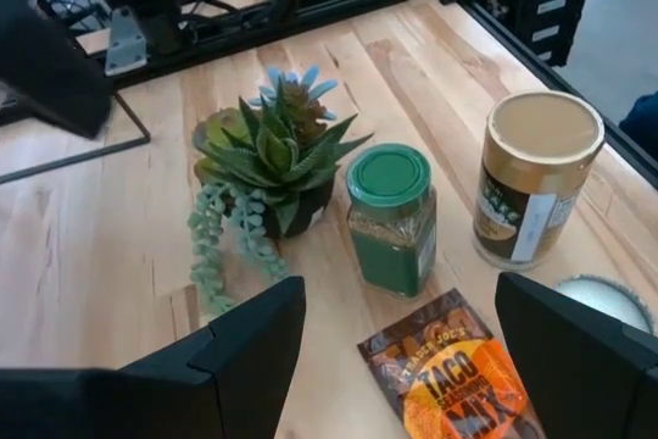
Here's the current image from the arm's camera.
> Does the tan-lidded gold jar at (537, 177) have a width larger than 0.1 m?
No
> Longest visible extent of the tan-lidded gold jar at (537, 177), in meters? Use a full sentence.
The length of the tan-lidded gold jar at (537, 177) is about 0.117 m.
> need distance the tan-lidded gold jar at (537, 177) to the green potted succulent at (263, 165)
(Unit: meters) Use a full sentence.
The distance from the tan-lidded gold jar at (537, 177) to the green potted succulent at (263, 165) is 0.162 m.
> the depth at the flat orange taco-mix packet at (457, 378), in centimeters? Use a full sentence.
In this image, the depth of the flat orange taco-mix packet at (457, 378) is roughly 23.9 cm.
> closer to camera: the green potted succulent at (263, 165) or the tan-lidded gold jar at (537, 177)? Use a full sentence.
Of the green potted succulent at (263, 165) and the tan-lidded gold jar at (537, 177), the shallower in depth is the tan-lidded gold jar.
